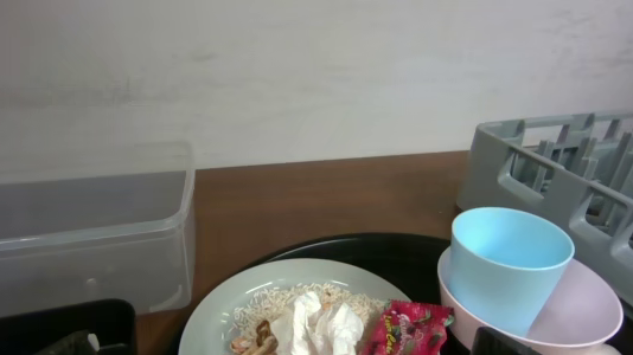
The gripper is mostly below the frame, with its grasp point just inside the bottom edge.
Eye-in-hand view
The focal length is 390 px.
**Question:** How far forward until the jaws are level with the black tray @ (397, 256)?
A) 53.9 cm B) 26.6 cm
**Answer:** B) 26.6 cm

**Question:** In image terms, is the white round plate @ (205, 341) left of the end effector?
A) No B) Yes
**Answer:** B) Yes

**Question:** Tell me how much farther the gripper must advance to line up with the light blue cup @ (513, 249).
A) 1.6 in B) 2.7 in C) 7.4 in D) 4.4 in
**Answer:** C) 7.4 in

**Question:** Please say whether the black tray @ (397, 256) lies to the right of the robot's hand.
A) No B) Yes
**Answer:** B) Yes

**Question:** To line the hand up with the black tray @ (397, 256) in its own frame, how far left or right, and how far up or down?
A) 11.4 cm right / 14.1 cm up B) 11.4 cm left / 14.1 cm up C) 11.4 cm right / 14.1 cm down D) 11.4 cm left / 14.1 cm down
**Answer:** C) 11.4 cm right / 14.1 cm down

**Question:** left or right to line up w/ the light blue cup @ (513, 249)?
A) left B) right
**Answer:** B) right

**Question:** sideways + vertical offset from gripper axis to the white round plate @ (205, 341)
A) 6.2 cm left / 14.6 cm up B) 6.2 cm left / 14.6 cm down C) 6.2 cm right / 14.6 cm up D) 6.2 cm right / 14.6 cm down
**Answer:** B) 6.2 cm left / 14.6 cm down

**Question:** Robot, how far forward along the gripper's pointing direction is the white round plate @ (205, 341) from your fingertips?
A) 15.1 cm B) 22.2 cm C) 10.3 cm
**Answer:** A) 15.1 cm

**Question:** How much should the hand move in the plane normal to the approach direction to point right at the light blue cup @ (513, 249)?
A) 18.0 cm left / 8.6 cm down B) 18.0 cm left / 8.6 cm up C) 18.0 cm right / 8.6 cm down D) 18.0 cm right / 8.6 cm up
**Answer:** C) 18.0 cm right / 8.6 cm down

